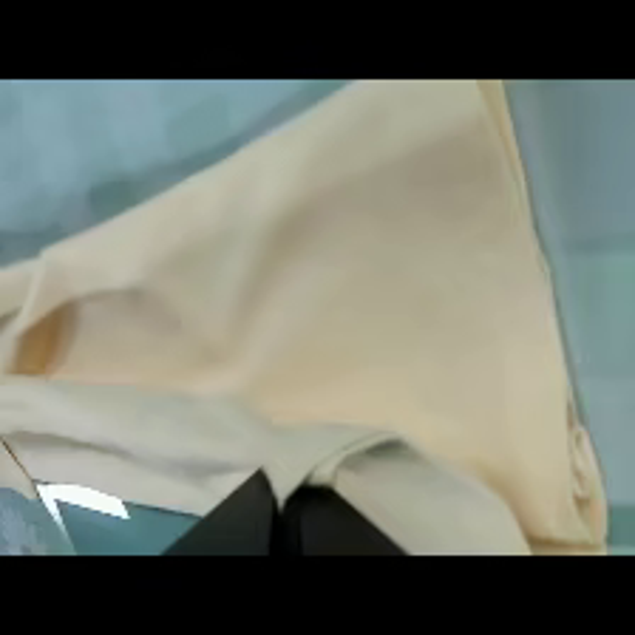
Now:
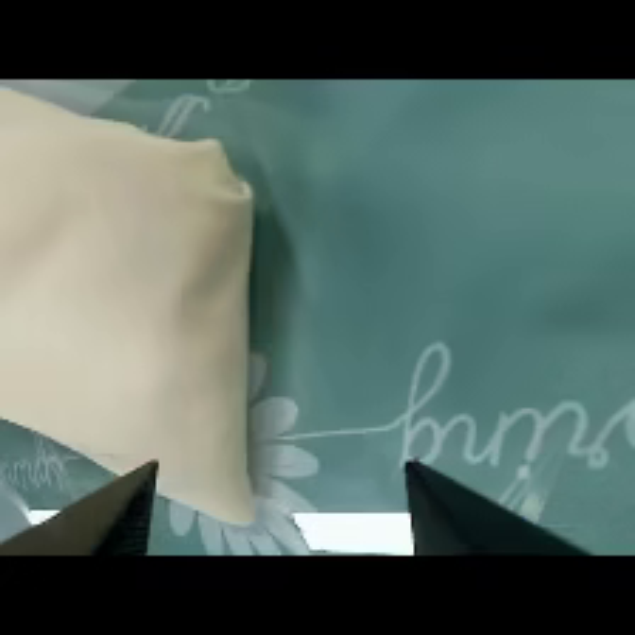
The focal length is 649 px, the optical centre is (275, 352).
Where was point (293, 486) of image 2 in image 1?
out of view
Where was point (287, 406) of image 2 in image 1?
out of view
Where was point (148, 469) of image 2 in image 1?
on the gripper
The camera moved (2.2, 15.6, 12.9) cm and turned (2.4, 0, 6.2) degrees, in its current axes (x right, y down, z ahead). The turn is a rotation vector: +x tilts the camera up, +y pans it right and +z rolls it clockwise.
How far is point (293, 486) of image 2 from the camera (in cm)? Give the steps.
Match in image 1: out of view, so can't triangulate
Depth ≈ 24.4 cm
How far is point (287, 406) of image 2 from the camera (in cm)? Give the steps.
Match in image 1: out of view, so can't triangulate
Depth ≈ 22.9 cm
